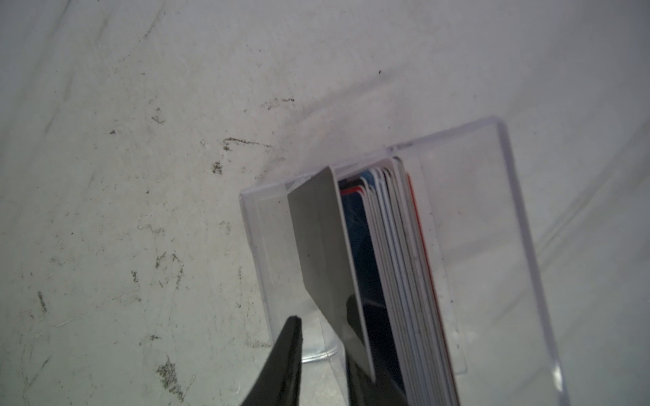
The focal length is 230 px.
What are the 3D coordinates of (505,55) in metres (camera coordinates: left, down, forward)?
(-0.104, -0.074, 0.127)

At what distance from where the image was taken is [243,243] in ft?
0.49

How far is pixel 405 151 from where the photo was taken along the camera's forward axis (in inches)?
5.32

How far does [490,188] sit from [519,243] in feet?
0.11

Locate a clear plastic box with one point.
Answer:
(492, 211)

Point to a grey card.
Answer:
[317,228]

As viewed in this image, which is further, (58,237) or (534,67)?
(58,237)

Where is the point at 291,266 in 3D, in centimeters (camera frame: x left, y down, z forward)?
(1.8, 4.1, 14.5)

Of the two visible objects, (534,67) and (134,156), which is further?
(134,156)

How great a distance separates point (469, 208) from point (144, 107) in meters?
0.22

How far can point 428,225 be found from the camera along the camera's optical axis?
0.440 feet

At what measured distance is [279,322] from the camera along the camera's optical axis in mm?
147

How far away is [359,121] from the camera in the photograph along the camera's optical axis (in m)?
0.14

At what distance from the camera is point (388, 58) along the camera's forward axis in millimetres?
136

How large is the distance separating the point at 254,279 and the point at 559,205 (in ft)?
0.60

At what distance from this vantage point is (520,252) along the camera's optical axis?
12.8 cm

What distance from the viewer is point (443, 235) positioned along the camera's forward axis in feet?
0.44
